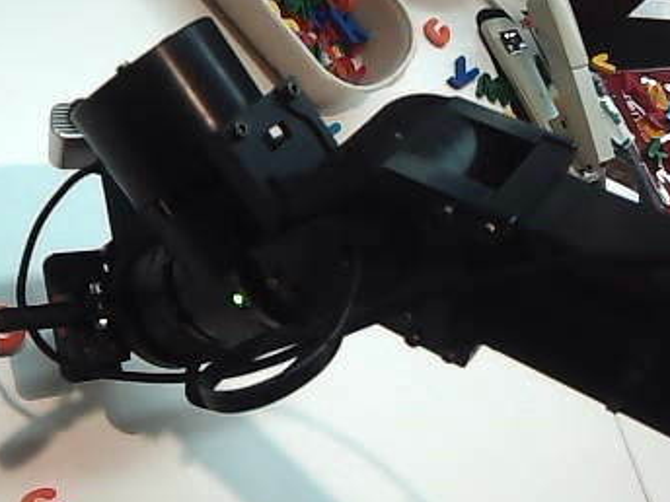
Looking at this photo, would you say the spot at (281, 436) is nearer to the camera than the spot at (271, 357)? No
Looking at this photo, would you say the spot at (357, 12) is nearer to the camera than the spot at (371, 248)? No
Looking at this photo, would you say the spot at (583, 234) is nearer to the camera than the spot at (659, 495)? Yes
